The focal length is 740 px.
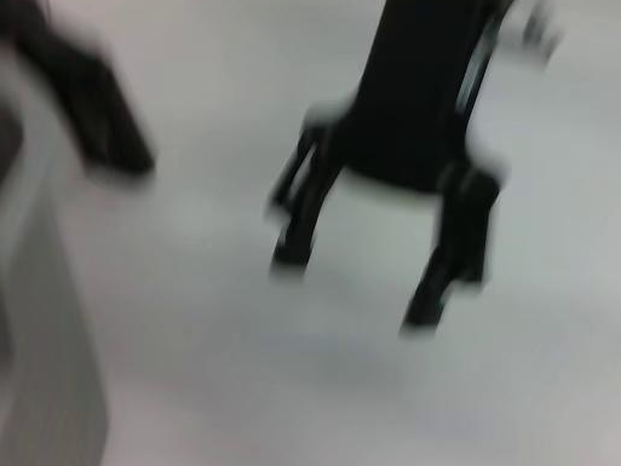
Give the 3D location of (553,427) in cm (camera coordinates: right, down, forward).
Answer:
(12.0, 9.6, 36.2)

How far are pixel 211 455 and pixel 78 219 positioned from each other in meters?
0.162

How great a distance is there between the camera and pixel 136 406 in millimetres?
353

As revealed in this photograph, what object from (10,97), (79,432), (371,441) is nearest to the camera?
(10,97)

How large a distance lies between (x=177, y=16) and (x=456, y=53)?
1.164 ft

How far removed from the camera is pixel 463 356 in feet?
1.260

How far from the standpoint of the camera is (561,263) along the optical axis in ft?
1.409

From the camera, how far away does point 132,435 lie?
0.343 m

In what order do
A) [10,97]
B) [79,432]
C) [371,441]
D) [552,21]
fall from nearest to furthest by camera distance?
[10,97] → [79,432] → [371,441] → [552,21]

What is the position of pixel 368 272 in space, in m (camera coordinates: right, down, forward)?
(0.033, 0.023, 0.413)

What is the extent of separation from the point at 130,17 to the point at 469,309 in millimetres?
326

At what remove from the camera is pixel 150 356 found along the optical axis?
37.0cm

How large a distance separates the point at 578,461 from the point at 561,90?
0.923 ft

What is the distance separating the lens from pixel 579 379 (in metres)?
0.381

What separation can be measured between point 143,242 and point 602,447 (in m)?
0.262

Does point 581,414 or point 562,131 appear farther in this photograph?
point 562,131

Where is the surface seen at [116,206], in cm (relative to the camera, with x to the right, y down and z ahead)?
(-11.2, -1.5, 43.0)

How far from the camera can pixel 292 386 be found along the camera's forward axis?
0.364 metres

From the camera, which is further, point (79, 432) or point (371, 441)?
point (371, 441)

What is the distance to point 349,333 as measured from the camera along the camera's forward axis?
0.387m

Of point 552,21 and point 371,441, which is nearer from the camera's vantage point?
point 371,441

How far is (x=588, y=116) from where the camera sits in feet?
1.685

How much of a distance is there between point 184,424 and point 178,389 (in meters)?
0.018
